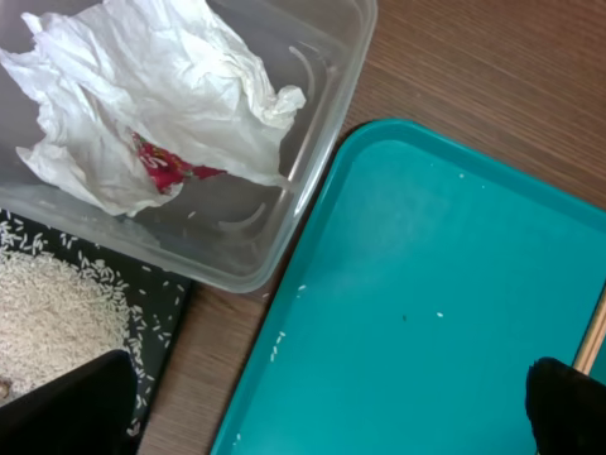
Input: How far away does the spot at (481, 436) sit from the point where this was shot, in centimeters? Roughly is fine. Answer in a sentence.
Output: The z-distance from the camera to the spot at (481, 436) is 35 centimeters.
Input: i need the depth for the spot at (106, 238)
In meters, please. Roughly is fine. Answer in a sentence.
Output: The depth of the spot at (106, 238) is 0.26 meters.
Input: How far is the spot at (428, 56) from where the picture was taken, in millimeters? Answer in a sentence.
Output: The spot at (428, 56) has a depth from the camera of 324 millimeters.
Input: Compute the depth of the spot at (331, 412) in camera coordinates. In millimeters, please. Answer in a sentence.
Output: The spot at (331, 412) has a depth from the camera of 344 millimeters.
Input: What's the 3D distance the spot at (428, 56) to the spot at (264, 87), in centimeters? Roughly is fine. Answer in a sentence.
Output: The direct distance between the spot at (428, 56) and the spot at (264, 87) works out to 14 centimeters.
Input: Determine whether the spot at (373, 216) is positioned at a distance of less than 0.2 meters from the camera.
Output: No
